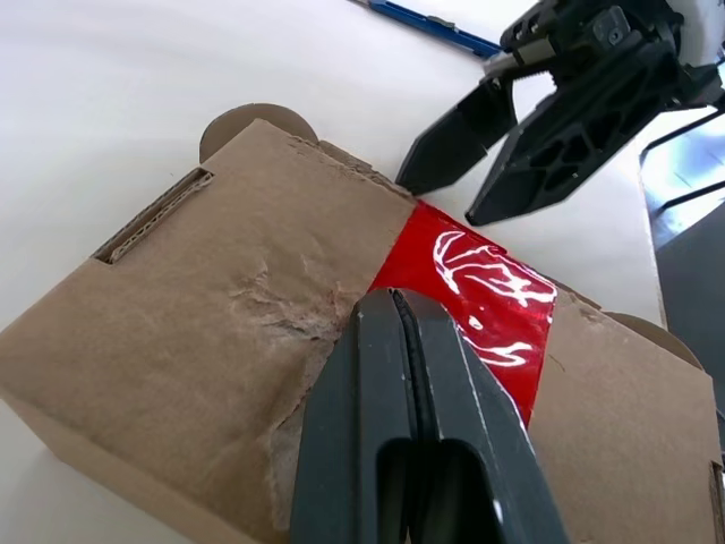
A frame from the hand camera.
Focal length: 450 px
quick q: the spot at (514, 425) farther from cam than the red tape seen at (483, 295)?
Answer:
No
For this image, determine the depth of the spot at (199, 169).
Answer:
The camera is 11.8 centimetres from the spot at (199, 169).
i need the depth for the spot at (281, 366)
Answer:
9.2 centimetres.
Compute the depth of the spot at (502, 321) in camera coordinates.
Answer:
Roughly 11.4 centimetres.
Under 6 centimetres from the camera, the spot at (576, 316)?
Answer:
No
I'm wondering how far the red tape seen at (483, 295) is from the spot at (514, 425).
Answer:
They're about 6.0 centimetres apart.
